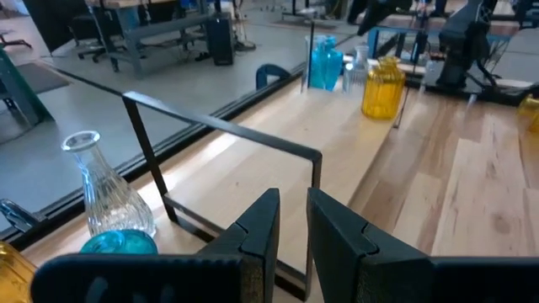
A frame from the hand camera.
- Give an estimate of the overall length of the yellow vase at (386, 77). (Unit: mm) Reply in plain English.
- Somewhere around 102 millimetres.
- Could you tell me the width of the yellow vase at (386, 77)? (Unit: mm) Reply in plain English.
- It's about 58 millimetres across.
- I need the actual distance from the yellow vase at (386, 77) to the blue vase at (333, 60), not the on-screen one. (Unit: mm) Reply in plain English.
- Just about 232 millimetres.
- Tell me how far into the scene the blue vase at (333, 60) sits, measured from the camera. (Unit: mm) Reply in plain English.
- Roughly 636 millimetres.
